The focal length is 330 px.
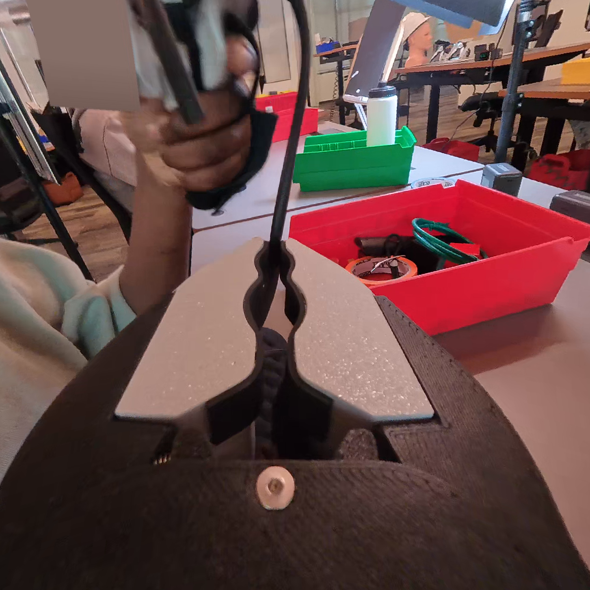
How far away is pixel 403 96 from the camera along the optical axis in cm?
407.2

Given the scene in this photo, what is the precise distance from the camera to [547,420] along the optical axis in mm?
310

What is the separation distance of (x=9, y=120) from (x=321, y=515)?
918 mm

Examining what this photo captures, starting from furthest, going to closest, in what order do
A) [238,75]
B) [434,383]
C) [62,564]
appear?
[238,75]
[434,383]
[62,564]

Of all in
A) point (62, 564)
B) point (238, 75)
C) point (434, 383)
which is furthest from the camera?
point (238, 75)

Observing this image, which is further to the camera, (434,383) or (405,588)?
(434,383)

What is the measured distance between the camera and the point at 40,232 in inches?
116.81

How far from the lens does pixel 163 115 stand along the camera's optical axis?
0.161 metres

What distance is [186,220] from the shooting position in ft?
0.872

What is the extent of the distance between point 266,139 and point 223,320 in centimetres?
16.2

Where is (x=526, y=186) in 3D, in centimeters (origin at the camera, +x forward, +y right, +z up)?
(70.7, 48.8, 23.5)

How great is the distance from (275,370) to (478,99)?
3.368m

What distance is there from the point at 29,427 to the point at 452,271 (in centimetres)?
36.4

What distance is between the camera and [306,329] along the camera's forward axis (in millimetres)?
86

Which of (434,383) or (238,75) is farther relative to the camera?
(238,75)

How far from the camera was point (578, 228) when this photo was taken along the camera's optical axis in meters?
0.368

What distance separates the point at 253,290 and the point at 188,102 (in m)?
0.083

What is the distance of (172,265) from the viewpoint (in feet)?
0.982

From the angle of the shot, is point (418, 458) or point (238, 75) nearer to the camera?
point (418, 458)

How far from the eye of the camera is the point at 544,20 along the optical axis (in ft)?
8.651

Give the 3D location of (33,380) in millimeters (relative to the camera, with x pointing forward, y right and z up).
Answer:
(235, -192, -61)

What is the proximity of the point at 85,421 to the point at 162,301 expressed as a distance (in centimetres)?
3.7

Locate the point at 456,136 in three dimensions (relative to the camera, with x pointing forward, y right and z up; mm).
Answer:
(3763, 1867, 1863)
